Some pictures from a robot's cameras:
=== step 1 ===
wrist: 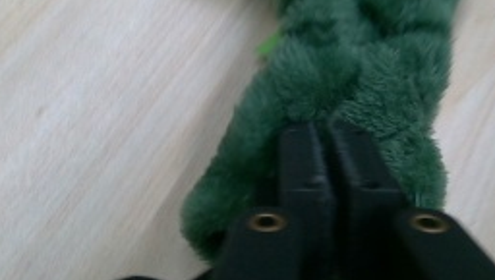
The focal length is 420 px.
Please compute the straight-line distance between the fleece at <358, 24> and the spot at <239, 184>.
Roughly 5.3 cm in a straight line.

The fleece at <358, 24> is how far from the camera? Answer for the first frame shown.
Looks like 10.8 cm.

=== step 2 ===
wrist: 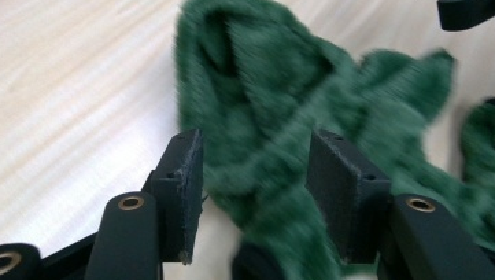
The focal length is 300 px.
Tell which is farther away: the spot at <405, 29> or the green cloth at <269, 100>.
Probably the spot at <405, 29>.

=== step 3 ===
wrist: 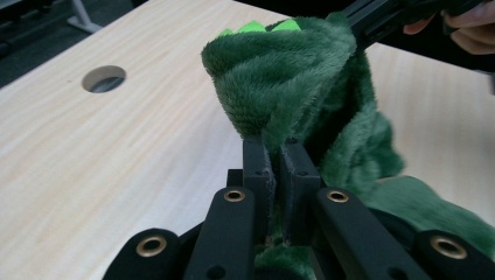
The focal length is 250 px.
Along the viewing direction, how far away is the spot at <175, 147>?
I'd estimate 24.6 cm.

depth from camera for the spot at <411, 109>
About 29.2 cm from the camera.

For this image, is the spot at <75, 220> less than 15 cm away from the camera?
no

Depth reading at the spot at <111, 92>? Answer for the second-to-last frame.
20.3 cm or so.

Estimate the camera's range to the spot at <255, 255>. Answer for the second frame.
The spot at <255, 255> sits about 13.6 cm away.

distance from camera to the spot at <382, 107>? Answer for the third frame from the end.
Estimated at 9.7 cm.

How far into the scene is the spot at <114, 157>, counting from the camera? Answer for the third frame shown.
The camera is 23.6 cm from the spot at <114, 157>.

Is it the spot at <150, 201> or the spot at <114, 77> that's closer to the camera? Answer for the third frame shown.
It looks like the spot at <150, 201> is nearer.

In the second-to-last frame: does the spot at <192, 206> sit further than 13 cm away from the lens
no

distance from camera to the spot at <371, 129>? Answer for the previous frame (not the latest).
I'd say 16.0 cm.

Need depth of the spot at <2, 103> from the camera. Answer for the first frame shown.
The depth is 11.5 cm.

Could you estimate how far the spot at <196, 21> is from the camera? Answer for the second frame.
That's 16.8 cm.

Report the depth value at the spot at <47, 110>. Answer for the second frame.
19.0 cm from the camera.

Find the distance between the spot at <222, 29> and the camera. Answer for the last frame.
37.2 cm.

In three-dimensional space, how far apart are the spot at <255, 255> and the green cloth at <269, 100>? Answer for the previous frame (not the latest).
Roughly 8.7 cm in a straight line.

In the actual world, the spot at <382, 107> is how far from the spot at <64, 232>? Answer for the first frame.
About 8.4 cm apart.

